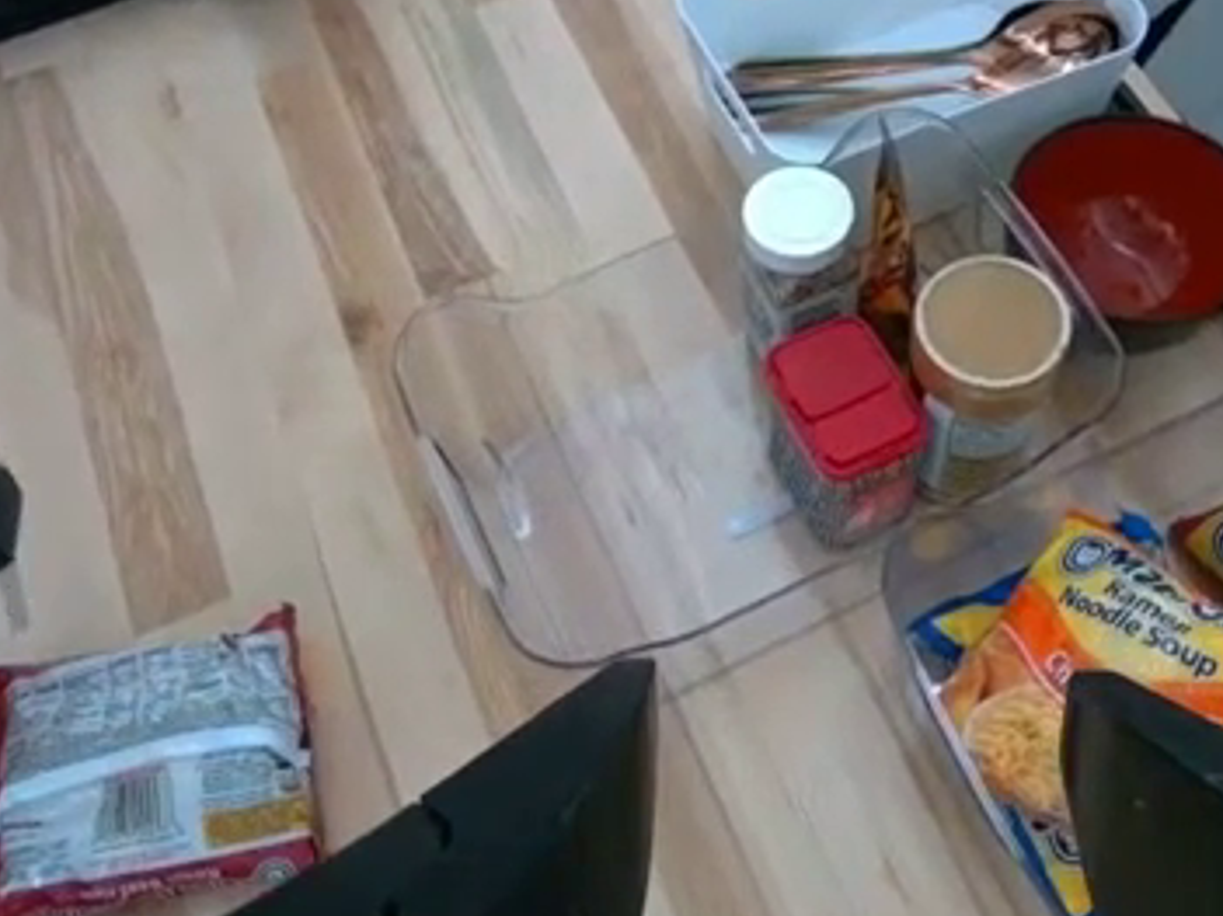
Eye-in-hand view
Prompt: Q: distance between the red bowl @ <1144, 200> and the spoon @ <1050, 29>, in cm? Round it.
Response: 9

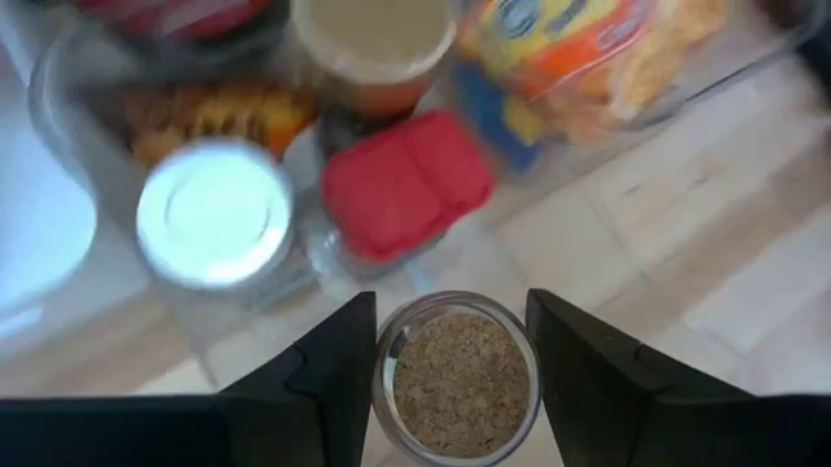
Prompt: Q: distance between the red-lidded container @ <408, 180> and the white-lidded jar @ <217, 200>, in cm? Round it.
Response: 7

